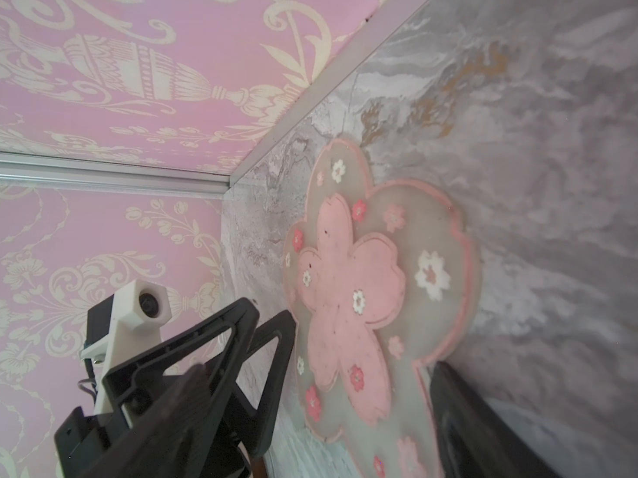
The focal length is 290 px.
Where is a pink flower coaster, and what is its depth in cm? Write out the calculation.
Position in the image: (379, 256)
Edge pixels: (346, 446), (398, 180)
Size in the image = sqrt((398 - 346)**2 + (446 - 180)**2) = 271 px
Physical size ~ 12.2 cm
Distance = focal length * physical size / size in the image = 290 * 12.2 / 271 = 13.1 cm
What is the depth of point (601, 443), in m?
0.06
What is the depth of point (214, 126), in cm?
33.0
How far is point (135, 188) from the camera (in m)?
0.51
